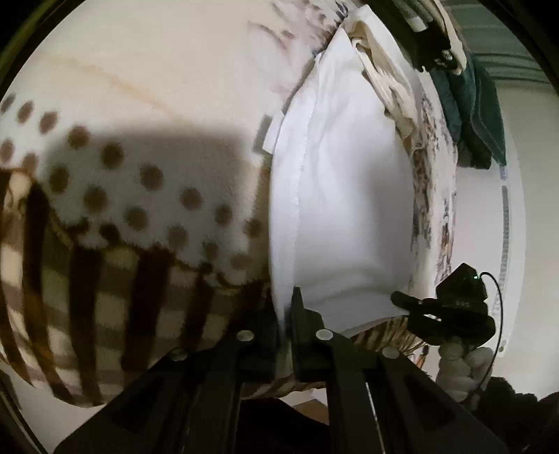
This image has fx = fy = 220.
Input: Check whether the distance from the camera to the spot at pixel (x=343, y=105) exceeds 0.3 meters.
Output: No
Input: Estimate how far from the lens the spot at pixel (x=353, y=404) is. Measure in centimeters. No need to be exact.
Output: Around 4 centimeters
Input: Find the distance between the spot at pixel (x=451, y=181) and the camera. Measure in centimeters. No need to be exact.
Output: Around 64 centimeters
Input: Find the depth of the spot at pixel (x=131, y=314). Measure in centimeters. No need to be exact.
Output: Around 8 centimeters
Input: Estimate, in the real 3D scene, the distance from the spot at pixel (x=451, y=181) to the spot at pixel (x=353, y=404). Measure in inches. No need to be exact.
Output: Around 37 inches
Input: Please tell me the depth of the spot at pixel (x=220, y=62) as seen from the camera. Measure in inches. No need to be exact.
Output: Around 4 inches
